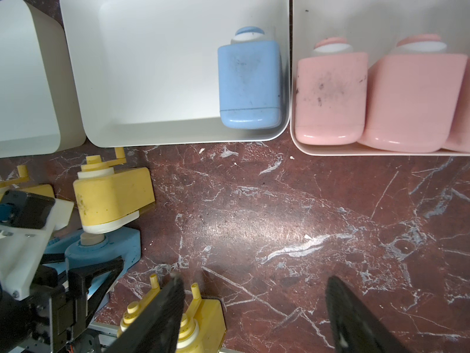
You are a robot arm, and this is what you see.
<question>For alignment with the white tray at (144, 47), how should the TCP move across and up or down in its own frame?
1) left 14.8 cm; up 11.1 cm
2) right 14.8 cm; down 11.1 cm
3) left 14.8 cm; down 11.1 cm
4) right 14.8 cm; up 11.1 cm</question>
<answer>1)</answer>
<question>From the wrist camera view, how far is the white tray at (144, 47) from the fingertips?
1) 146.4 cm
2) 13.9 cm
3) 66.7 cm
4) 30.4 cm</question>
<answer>4)</answer>
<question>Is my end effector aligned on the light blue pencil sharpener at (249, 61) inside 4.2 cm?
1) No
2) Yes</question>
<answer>1)</answer>
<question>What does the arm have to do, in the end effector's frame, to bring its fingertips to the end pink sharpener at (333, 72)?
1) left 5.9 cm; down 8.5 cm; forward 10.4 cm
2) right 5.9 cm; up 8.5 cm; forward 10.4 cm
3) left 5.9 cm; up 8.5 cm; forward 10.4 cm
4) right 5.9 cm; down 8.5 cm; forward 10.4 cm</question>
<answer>2)</answer>
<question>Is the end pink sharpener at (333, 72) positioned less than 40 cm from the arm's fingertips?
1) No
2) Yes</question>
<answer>2)</answer>
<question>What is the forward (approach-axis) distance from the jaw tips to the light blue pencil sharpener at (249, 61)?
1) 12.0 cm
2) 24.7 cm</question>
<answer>1)</answer>
